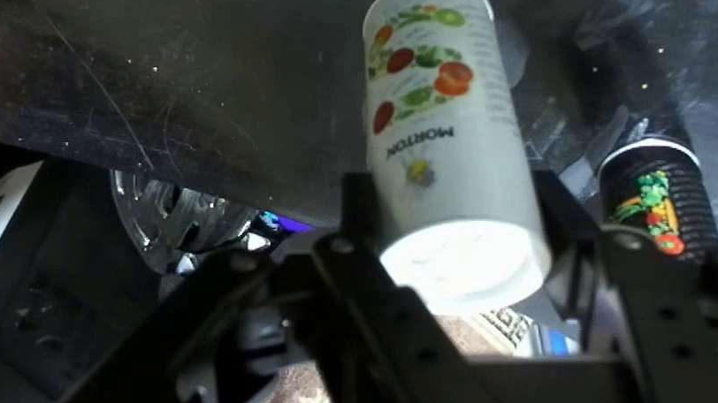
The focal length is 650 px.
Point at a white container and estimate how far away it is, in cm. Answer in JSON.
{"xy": [465, 251], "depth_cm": 14.6}
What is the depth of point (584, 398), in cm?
8.9
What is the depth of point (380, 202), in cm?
15.3
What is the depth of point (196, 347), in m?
0.096
